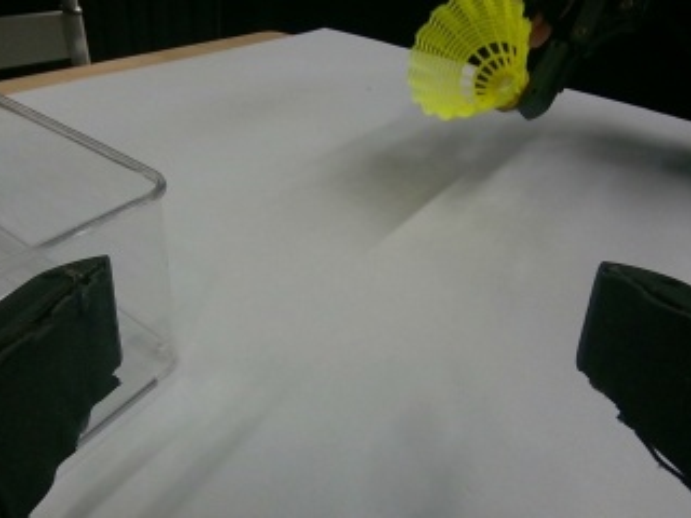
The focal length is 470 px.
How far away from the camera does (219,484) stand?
14.5cm

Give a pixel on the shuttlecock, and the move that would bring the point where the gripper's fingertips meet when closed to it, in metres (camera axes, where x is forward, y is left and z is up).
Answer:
(476,57), offset (0.146, -0.071, 0.117)

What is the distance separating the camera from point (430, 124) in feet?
1.384

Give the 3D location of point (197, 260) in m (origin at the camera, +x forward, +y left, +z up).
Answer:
(0.228, 0.074, -0.001)

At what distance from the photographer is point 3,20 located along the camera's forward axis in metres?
1.496

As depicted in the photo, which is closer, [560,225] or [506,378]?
[506,378]

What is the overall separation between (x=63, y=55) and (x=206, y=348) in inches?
81.66

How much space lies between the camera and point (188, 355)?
18.2cm

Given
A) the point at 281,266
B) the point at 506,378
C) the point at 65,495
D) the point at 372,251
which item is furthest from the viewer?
the point at 372,251

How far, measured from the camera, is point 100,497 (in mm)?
135

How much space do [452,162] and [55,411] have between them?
335 millimetres

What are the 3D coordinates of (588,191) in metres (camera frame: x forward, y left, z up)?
(0.358, -0.176, 0.050)

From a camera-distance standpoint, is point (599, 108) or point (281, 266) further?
point (599, 108)

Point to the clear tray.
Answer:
(65, 162)

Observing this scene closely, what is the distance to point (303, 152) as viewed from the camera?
0.344m

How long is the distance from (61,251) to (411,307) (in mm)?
157

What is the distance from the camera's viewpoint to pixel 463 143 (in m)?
0.396

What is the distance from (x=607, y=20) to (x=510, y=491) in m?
0.242

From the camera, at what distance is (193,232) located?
246 mm
